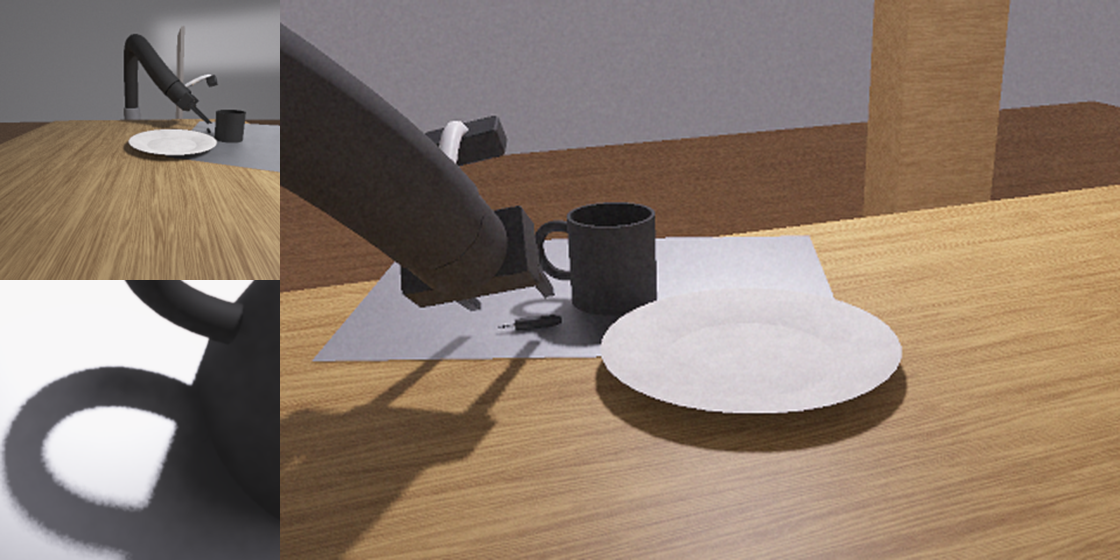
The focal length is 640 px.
(1) At what distance from the camera does the point at [223, 465] appear?
A. 0.250 m
B. 0.167 m
C. 0.111 m
Solution: B
(2) How far from the camera would you say the point at [20, 398] is?
A. 0.156 m
B. 0.241 m
C. 0.372 m
D. 0.574 m
Solution: A
(3) Tell me the distance from the viewpoint to the point at [19, 325].
A. 0.162 m
B. 0.745 m
C. 0.348 m
D. 1.596 m
Solution: A
